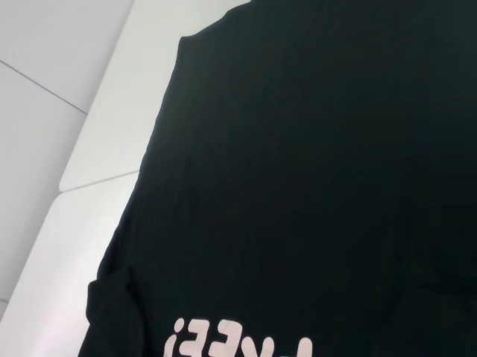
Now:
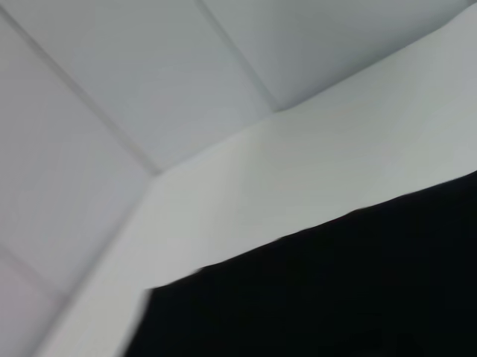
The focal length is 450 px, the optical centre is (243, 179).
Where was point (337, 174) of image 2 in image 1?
out of view
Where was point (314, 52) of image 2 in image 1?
out of view
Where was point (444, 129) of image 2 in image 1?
out of view
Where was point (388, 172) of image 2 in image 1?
out of view
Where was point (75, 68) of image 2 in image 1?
out of view
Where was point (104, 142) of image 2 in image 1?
out of view
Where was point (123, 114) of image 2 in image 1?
out of view
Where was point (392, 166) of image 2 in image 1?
out of view
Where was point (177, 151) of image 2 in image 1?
out of view
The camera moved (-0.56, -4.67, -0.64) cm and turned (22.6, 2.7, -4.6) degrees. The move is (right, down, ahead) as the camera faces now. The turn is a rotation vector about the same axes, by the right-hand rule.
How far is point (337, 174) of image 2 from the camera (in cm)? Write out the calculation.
Match in image 1: out of view, so can't triangulate
Depth ≈ 62.4 cm
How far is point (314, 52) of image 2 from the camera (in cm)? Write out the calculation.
Match in image 1: out of view, so can't triangulate
Depth ≈ 84.9 cm
